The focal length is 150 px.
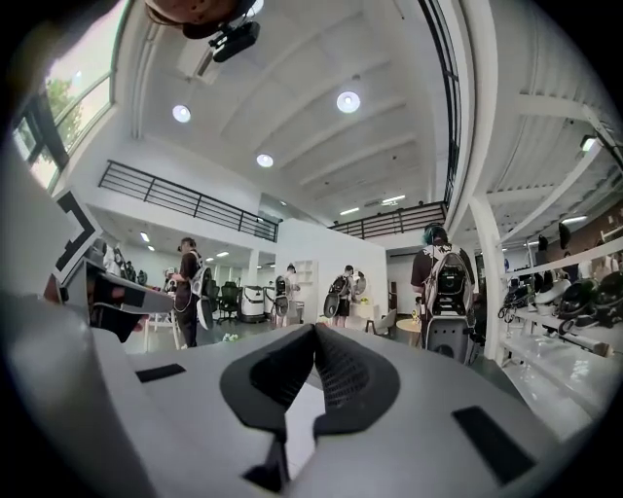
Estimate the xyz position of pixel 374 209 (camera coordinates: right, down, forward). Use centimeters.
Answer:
(372.8, -255.9, 876.4)

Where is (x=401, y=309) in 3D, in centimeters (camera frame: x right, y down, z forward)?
(325.6, 225.6, 488.3)

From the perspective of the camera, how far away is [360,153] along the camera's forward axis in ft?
18.368

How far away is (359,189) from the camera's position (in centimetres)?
778.2

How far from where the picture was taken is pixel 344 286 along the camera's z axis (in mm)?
2996

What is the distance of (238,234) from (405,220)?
19.968 feet

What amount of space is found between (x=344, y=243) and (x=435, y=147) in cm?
480.9

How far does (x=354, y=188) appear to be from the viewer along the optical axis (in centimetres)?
771.3

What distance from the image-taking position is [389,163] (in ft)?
19.373

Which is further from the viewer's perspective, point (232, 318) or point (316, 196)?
point (316, 196)

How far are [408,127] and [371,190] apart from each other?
3884 mm

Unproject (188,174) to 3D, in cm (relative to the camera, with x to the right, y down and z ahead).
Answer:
(-431.2, -257.4, 376.8)

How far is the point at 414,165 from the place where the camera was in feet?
18.810

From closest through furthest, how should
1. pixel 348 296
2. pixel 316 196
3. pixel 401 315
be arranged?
1. pixel 348 296
2. pixel 401 315
3. pixel 316 196

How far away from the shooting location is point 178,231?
3.500 m

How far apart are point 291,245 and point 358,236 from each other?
2.779 meters

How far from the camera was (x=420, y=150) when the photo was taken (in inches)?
190.05

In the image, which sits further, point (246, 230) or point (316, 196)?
point (316, 196)

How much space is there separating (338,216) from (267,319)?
806.9 cm

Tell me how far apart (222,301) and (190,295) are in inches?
103.90

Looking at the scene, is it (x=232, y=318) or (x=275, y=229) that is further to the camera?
(x=275, y=229)

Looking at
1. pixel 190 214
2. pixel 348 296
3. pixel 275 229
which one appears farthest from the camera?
pixel 275 229

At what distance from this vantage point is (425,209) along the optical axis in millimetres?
4564
